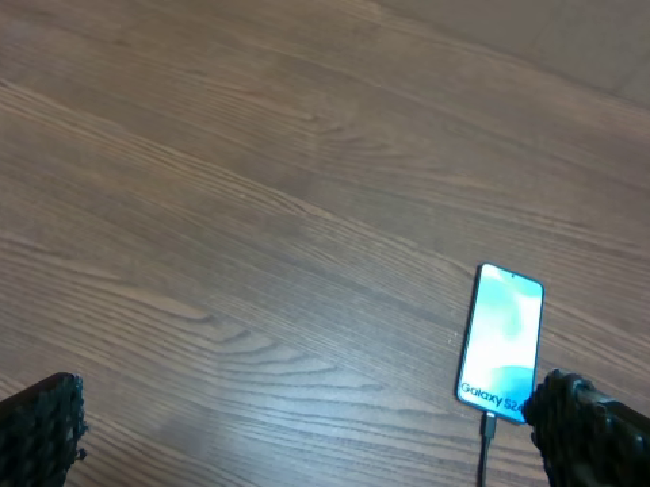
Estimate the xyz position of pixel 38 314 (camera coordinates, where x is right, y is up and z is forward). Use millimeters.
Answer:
(-268, -66, 392)

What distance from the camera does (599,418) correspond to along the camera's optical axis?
0.251ft

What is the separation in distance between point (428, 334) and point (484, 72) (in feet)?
1.34

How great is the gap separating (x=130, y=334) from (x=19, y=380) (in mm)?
99

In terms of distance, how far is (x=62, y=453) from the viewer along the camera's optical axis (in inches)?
3.13

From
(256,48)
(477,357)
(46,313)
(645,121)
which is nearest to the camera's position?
(46,313)

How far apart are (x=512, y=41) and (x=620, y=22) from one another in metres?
0.13

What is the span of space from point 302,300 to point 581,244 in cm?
35.5

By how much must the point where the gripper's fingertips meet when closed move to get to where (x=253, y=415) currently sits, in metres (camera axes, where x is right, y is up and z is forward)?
(-0.057, -0.123, 0.301)

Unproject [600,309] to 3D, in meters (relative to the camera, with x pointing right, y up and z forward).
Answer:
(0.313, -0.075, 0.520)

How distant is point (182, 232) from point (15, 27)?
357mm

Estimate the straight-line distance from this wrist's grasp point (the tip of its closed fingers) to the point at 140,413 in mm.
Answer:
342

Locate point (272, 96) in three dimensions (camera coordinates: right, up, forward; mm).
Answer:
(-67, 186, 554)

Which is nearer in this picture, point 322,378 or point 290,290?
point 322,378

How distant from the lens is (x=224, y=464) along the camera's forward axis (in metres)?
0.37

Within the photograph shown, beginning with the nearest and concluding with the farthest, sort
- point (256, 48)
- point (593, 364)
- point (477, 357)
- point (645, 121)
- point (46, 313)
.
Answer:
point (46, 313) < point (477, 357) < point (593, 364) < point (256, 48) < point (645, 121)

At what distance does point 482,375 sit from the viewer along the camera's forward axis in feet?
1.48

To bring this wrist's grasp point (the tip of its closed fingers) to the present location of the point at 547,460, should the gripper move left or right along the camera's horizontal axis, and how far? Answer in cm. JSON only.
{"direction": "right", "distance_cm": 5.0}

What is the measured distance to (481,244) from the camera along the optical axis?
52.4cm

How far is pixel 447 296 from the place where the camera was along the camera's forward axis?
0.49 meters

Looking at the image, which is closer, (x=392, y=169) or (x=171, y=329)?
(x=171, y=329)

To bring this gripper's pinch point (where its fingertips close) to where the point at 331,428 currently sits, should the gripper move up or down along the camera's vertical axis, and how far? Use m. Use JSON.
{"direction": "down", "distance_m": 0.136}

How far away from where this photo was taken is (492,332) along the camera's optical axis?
1.552 feet

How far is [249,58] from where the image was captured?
0.57 metres

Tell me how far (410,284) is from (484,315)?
8.3 centimetres

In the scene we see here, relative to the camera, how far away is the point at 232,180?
1.614 feet
